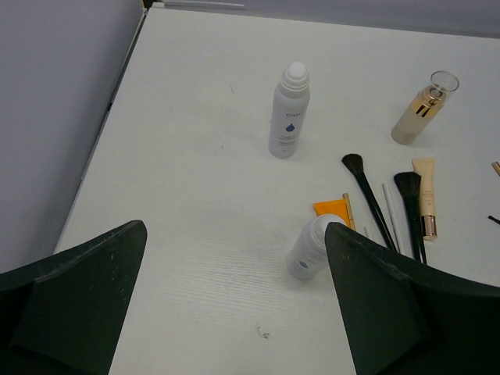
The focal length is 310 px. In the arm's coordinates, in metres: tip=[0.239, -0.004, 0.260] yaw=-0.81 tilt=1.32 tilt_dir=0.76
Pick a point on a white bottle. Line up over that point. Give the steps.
White bottle: at (292, 95)
Spot straight below the gripper: (242, 293)
Gap right in the picture ~ 0.054 m
Gap up in the picture ~ 0.193 m
Picture right, in the arm's axes = (cos(yaw), sin(yaw)) = (cos(-0.81), sin(-0.81)) = (0.689, -0.724)
Picture up, in the arm's axes = (-sin(yaw), cos(yaw)) = (0.724, 0.689)
Move = gap right * picture right + gap up * picture up = 0.054 * (0.689, -0.724) + 0.193 * (0.724, 0.689) = (0.177, 0.094) m
Target = tip + move = (0.239, -0.004) + (0.177, 0.094) = (0.416, 0.090) m
Distance to move = sqrt(0.177**2 + 0.094**2) = 0.200 m
Lined up already (within 0.02 m)? 0.200 >= 0.02, so no
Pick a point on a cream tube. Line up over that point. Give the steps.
Cream tube: at (423, 166)
Spot straight below the gripper: (242, 293)
Gap right in the picture ~ 0.262 m
Gap up in the picture ~ 0.179 m
Picture right, in the arm's axes = (cos(yaw), sin(yaw)) = (cos(-0.81), sin(-0.81)) = (0.689, -0.724)
Picture up, in the arm's axes = (-sin(yaw), cos(yaw)) = (0.724, 0.689)
Move = gap right * picture right + gap up * picture up = 0.262 * (0.689, -0.724) + 0.179 * (0.724, 0.689) = (0.310, -0.066) m
Target = tip + move = (0.239, -0.004) + (0.310, -0.066) = (0.549, -0.070) m
Distance to move = sqrt(0.310**2 + (-0.066)**2) = 0.317 m
Lined up already (within 0.02 m)? 0.317 >= 0.02, so no
